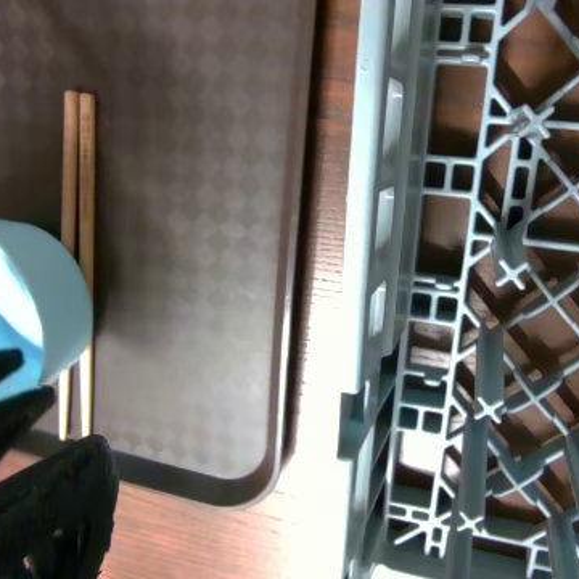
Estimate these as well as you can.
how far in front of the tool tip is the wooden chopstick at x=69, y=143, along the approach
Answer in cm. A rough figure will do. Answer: About 24 centimeters along the axis.
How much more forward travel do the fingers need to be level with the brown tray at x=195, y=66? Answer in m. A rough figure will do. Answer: About 0.23 meters along the axis.
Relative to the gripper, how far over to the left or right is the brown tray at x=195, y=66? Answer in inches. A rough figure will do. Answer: My estimate is 4 inches left.
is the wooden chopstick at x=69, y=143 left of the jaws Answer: yes
